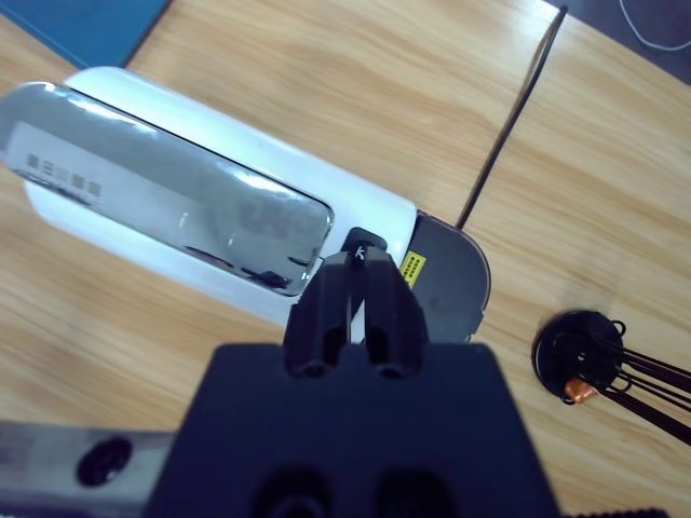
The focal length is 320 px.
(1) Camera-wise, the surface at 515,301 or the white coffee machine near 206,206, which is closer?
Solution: The white coffee machine near 206,206
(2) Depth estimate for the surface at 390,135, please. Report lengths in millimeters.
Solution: 367 millimeters
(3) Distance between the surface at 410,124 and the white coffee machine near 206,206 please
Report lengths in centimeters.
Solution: 28.9 centimeters
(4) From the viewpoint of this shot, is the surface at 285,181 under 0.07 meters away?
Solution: No
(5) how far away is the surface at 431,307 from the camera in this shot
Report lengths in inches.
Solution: 8.3 inches
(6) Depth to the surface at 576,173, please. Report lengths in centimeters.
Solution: 37.4 centimeters
